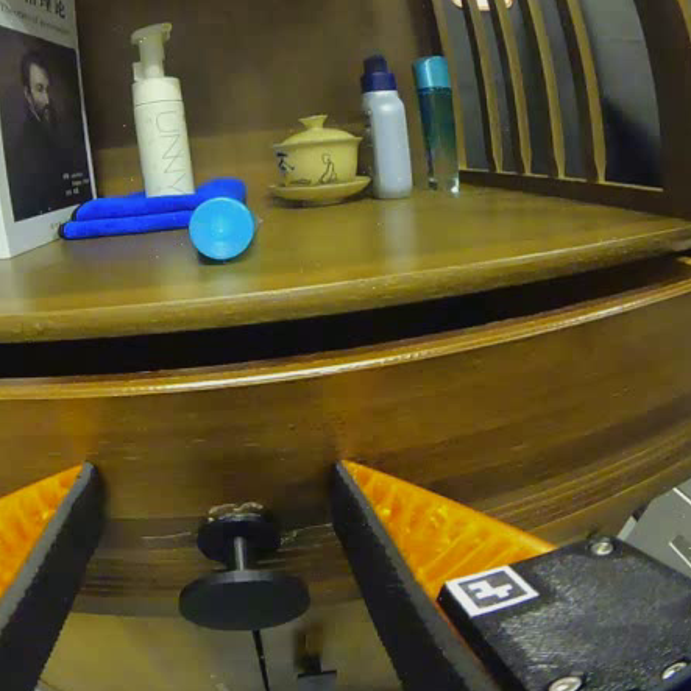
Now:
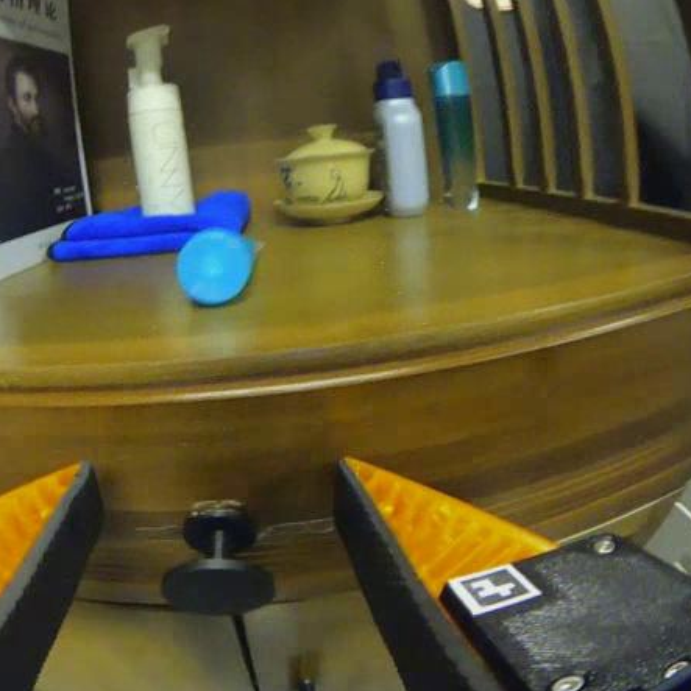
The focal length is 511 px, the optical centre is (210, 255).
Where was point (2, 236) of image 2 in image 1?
[18, 214]
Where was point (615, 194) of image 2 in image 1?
[584, 174]
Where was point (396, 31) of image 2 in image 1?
[383, 29]
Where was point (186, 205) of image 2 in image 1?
[187, 187]
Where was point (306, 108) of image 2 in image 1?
[298, 101]
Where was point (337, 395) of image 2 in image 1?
moved
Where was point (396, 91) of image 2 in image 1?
[382, 83]
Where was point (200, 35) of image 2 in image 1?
[199, 32]
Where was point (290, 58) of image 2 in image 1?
[283, 54]
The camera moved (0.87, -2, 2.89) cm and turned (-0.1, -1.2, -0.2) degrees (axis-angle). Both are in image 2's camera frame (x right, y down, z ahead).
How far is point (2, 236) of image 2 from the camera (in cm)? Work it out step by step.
Same point in image 1: (18, 214)
Lens distortion: too large to triangulate
Depth ≈ 32.6 cm
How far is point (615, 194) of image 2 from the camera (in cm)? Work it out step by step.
Same point in image 1: (584, 174)
Lens distortion: too large to triangulate
Depth ≈ 25.3 cm
